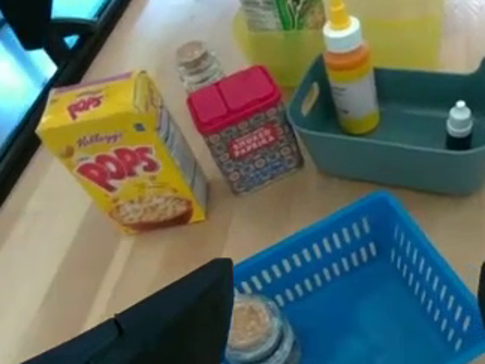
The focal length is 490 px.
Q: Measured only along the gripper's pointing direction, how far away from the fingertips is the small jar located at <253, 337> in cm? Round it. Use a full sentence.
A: Measured along the approach axis, the fingertips are short of the small jar located at <253, 337> by 12 cm.
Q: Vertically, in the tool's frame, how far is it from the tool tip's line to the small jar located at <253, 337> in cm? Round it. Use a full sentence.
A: Relative to where the jaws point in the wrist view, the small jar located at <253, 337> is 10 cm down.
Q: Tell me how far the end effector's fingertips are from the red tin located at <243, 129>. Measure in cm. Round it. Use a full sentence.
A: The separation between the fingertips and the red tin located at <243, 129> measures 26 cm.
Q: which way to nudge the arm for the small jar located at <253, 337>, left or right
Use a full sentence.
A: The side of the gripper that the small jar located at <253, 337> is on is the left.
